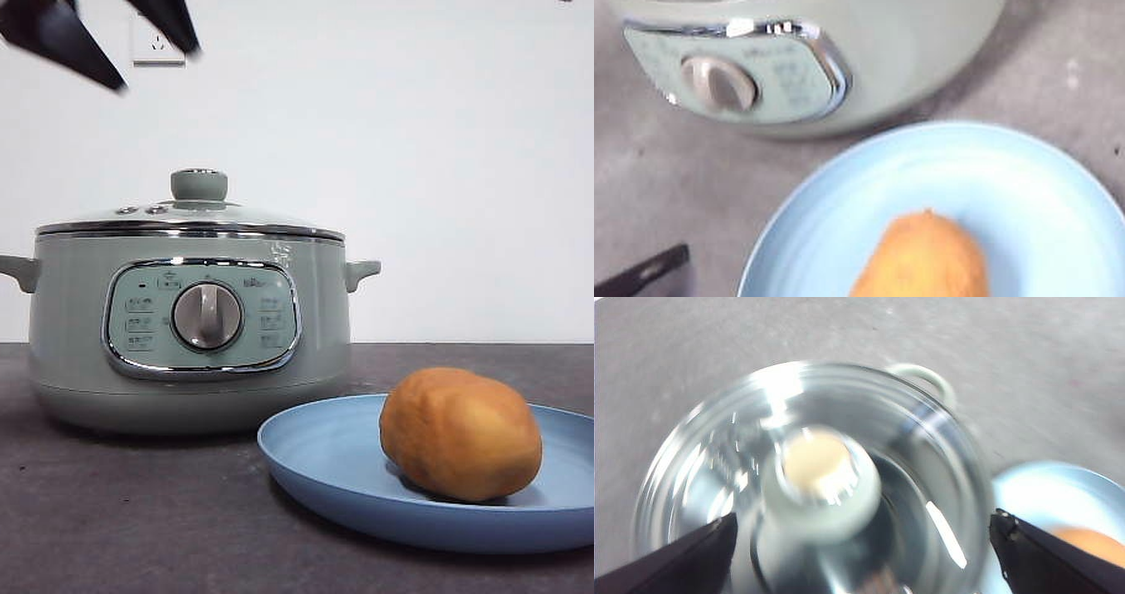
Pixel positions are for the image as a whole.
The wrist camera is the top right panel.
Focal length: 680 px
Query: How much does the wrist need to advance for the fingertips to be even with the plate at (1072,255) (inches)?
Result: About 7.2 inches.
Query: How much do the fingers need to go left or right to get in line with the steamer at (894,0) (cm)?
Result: Roughly 2.0 centimeters left.
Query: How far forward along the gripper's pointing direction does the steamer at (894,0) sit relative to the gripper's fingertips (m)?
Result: Roughly 0.229 meters ahead of the tips.
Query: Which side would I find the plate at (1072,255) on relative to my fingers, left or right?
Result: It's right for the plate at (1072,255).
